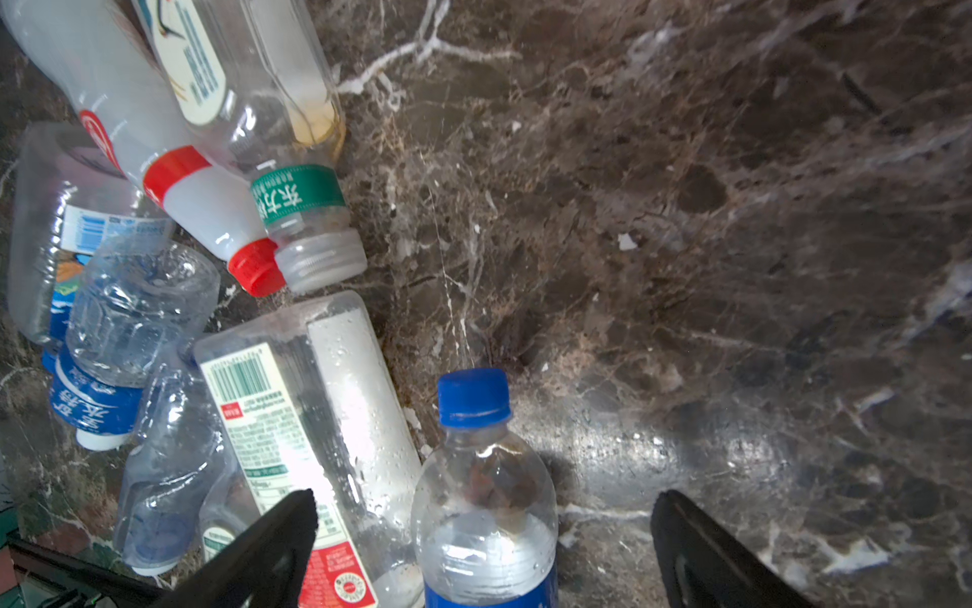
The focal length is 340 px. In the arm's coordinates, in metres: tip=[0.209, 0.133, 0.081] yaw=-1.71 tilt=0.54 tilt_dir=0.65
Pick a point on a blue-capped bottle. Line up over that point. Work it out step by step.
Blue-capped bottle: at (484, 507)
Going straight down, the gripper lands at: (544, 413)
Offset right in the picture ≈ -0.012 m
Offset up in the picture ≈ -0.021 m
Picture right, in the arm's axes = (cos(yaw), sin(yaw)) = (cos(-1.71), sin(-1.71)) = (-0.139, -0.990)
Picture up, in the arm's axes = (-sin(yaw), cos(yaw)) = (0.990, -0.139)
Move = offset right × picture right + offset up × picture up = -0.012 × (-0.139, -0.990) + (-0.021) × (0.990, -0.139) = (-0.019, 0.015) m
Goal = tip + move = (0.209, 0.133) + (-0.019, 0.015) = (0.190, 0.148) m
Distance to move = √((-0.019)² + 0.015²) = 0.024 m
Lined up to begin with (within 0.02 m)? 0.024 ≥ 0.02, so no
